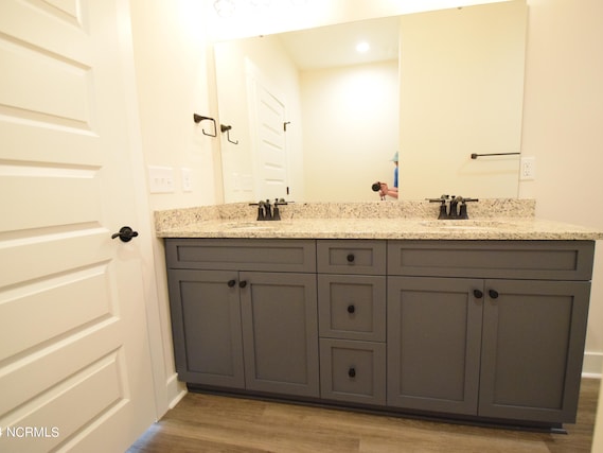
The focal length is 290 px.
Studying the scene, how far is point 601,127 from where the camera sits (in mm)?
1464

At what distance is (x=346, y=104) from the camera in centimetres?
175

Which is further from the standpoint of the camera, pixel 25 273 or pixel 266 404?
pixel 266 404

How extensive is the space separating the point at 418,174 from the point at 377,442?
1.38m

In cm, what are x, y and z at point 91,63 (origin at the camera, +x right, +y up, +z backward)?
(-78, 60, -106)

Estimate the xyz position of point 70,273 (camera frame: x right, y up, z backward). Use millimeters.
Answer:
(-811, -164, -1008)

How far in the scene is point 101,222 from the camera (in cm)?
111

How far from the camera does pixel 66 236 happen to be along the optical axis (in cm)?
99

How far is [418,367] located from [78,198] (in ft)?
5.01

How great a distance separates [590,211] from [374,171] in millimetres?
1158

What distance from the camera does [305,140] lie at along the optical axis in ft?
6.05

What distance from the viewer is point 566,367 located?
3.79 ft

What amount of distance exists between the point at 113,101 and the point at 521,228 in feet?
5.81

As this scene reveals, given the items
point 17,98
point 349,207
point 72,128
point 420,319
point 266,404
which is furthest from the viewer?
point 349,207

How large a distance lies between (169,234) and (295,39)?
1375 millimetres

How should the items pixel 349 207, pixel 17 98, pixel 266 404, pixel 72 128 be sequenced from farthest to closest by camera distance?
pixel 349 207 > pixel 266 404 > pixel 72 128 > pixel 17 98

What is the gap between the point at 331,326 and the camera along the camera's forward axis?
1344mm

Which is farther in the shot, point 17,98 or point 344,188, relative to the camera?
point 344,188

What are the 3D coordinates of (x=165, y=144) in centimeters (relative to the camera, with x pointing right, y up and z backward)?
(-69, 41, -145)

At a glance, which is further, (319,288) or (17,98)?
(319,288)

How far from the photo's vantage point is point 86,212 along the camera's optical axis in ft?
3.44

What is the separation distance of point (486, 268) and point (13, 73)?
5.74 ft

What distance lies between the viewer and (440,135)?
165 centimetres
